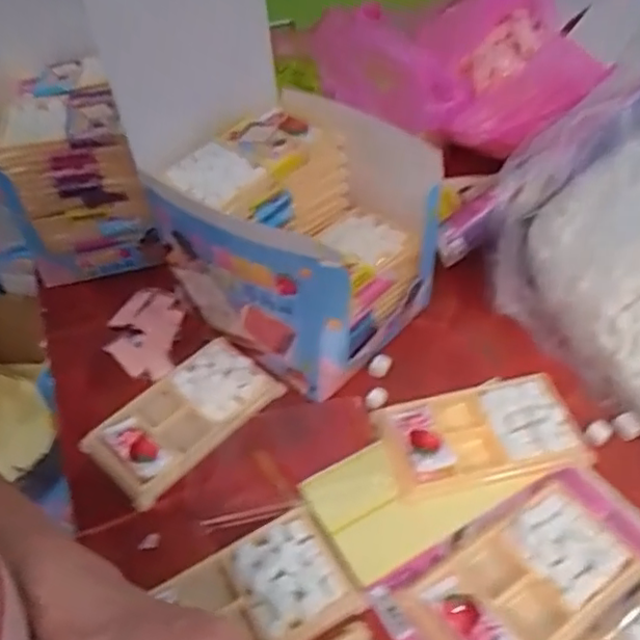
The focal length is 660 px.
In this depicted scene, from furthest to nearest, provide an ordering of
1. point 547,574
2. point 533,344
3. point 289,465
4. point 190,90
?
point 190,90 > point 533,344 > point 289,465 > point 547,574

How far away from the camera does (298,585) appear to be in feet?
1.327

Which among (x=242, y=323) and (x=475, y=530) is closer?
(x=475, y=530)

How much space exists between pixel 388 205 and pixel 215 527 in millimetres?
282

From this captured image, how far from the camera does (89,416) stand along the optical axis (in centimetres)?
51.6

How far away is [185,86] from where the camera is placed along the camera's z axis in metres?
0.645

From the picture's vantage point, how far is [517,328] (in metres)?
0.547

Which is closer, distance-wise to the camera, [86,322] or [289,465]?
[289,465]

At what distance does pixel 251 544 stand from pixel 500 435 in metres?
0.192

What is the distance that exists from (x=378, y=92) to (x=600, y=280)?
0.311 metres

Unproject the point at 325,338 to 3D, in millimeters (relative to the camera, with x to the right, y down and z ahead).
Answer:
(4, 13, 464)

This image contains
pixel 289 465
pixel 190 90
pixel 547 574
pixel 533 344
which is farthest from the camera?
pixel 190 90

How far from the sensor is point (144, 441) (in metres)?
0.478

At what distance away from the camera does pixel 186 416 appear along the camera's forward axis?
492 millimetres

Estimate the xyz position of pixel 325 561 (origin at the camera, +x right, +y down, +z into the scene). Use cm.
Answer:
(0.4, 15.3, 41.4)

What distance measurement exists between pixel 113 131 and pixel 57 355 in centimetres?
19.5

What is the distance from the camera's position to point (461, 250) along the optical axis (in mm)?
547

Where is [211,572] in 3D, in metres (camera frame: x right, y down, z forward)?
(-0.069, 0.161, 0.417)

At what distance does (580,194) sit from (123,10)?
46.5 centimetres

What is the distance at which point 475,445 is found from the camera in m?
0.472

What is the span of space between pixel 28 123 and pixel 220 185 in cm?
20.4

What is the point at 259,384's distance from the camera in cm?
51.3

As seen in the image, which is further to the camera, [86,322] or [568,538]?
[86,322]
